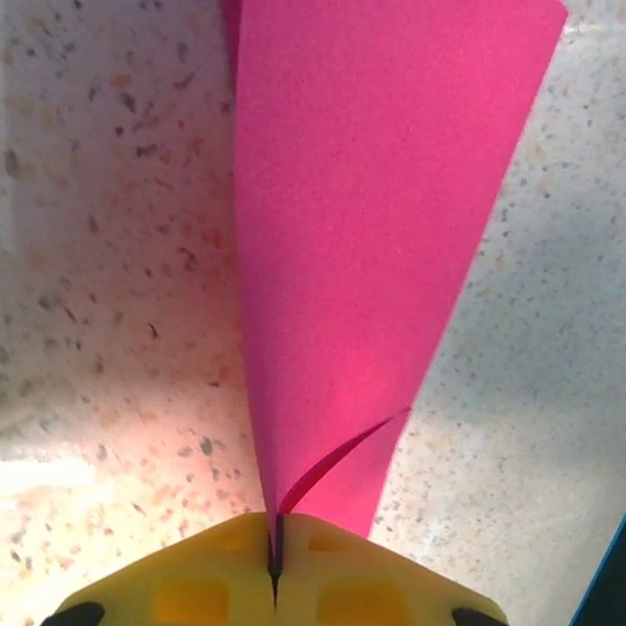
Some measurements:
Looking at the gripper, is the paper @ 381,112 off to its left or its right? right
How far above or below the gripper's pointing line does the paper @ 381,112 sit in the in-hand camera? 6.2 centimeters up
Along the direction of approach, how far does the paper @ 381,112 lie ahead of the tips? 6.5 centimeters
